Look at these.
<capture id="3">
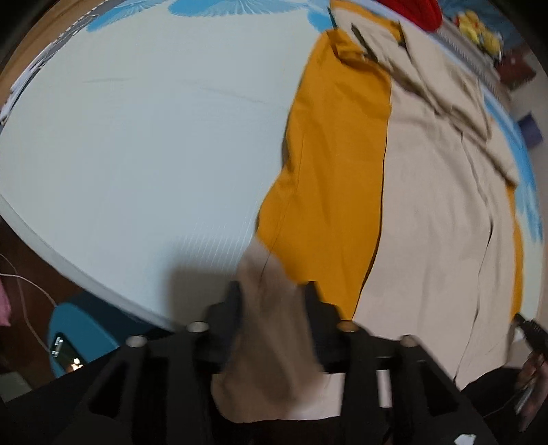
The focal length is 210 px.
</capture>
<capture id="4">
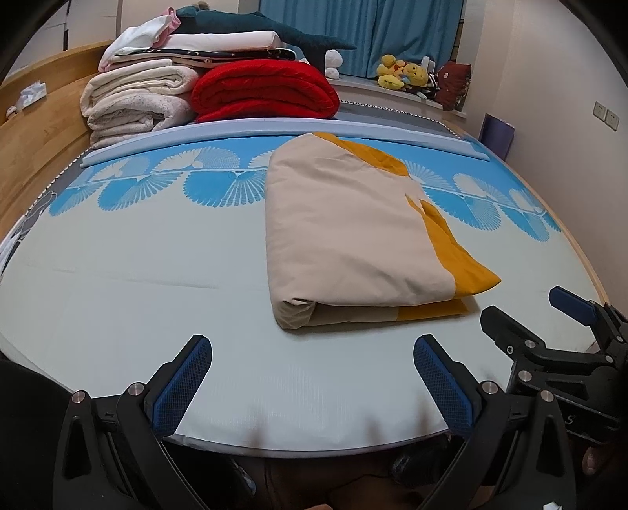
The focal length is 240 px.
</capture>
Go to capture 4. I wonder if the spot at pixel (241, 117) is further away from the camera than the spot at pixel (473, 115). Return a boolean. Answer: false
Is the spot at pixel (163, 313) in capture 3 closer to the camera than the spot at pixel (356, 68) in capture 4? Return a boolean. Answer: true
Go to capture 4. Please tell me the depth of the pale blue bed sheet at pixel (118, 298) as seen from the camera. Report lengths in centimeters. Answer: around 27.7 centimeters
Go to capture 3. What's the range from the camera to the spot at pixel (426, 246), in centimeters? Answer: around 15.4 centimeters
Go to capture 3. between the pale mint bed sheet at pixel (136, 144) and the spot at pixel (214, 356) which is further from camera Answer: the pale mint bed sheet at pixel (136, 144)
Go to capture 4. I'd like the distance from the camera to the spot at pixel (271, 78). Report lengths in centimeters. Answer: around 65.0 centimeters
